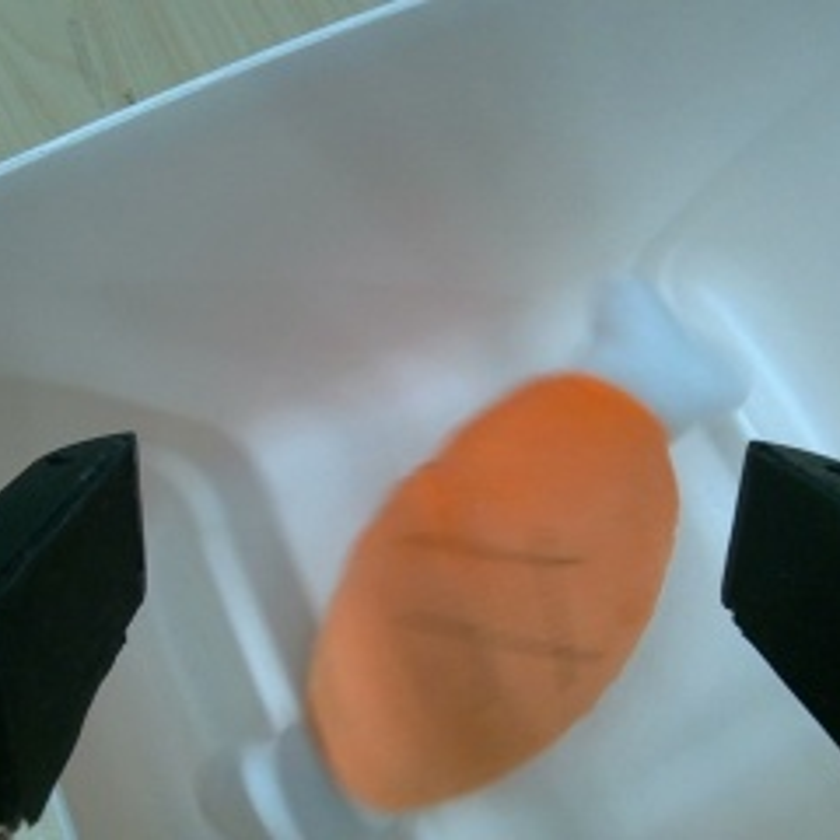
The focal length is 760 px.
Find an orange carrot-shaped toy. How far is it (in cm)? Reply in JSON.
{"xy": [505, 586], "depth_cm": 19.6}
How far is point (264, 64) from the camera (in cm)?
12.5
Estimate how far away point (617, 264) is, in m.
0.256
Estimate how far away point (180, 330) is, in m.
0.181
